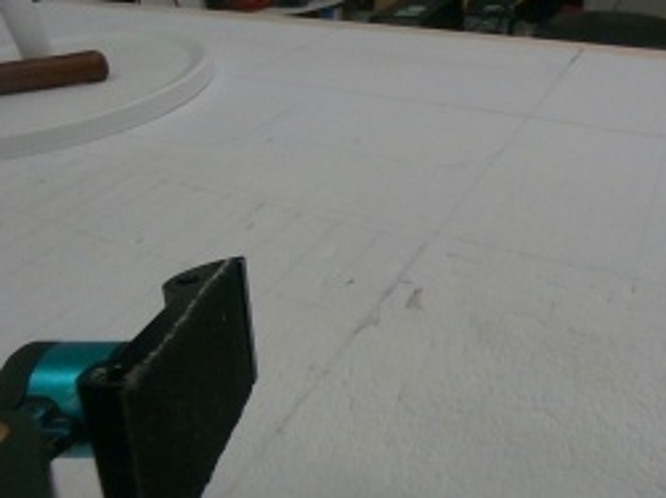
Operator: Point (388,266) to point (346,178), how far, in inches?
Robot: 2.8 inches.
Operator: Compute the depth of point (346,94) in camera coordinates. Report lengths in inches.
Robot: 14.2 inches.
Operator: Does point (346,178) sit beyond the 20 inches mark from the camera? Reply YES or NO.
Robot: NO.
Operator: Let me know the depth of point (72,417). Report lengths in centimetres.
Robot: 7.2 centimetres.
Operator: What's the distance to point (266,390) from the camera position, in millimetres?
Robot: 169 millimetres.
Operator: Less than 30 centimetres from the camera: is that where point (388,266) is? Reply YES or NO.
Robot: YES.
